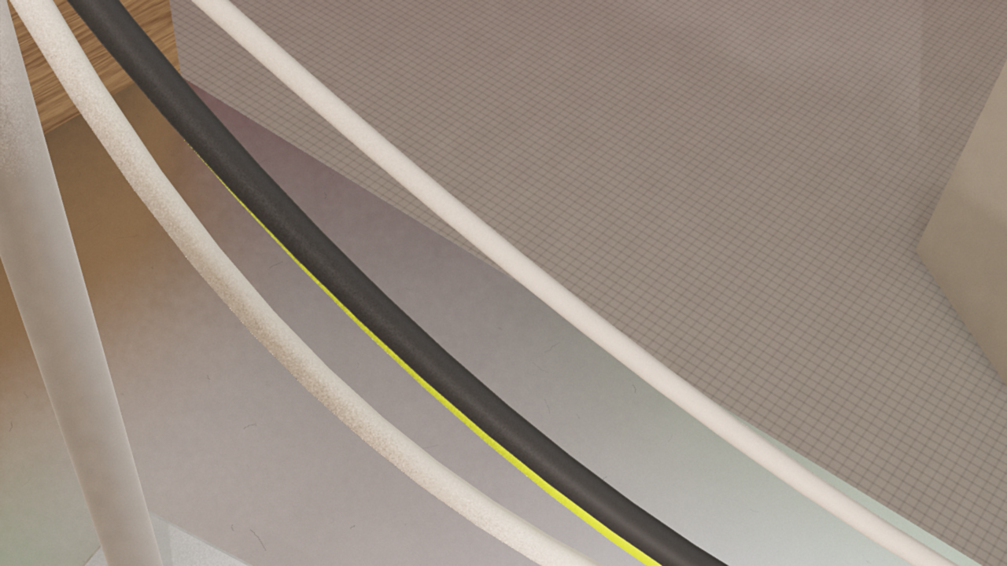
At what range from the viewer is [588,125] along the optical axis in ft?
6.494

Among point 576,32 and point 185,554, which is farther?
point 576,32

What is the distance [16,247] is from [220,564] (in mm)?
239

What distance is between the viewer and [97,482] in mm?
373

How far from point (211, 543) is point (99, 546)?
0.153 ft

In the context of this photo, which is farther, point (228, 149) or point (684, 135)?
point (684, 135)

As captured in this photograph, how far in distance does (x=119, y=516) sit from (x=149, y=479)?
15.3 centimetres

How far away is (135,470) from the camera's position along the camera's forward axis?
387mm

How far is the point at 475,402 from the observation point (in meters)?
0.255

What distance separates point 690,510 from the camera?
1.800 ft

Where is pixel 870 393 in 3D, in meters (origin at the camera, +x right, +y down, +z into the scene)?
(0.513, 0.154, 1.627)

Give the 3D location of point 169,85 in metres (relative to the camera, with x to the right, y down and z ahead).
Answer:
(-0.067, -0.040, 0.234)

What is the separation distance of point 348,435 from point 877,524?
371mm

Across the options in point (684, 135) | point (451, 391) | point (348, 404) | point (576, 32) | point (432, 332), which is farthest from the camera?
point (576, 32)

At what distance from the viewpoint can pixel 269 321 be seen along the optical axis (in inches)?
10.87

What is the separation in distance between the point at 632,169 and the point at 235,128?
126.3cm

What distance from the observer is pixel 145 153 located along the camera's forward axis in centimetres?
25.8

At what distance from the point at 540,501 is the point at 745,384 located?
1.123 meters

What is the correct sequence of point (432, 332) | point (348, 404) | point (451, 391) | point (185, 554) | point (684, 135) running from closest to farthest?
point (451, 391)
point (348, 404)
point (185, 554)
point (432, 332)
point (684, 135)

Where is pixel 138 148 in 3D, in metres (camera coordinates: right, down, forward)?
(-0.081, -0.030, 0.257)

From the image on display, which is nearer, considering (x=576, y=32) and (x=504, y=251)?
(x=504, y=251)

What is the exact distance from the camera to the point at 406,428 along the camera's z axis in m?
0.568

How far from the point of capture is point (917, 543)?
223mm
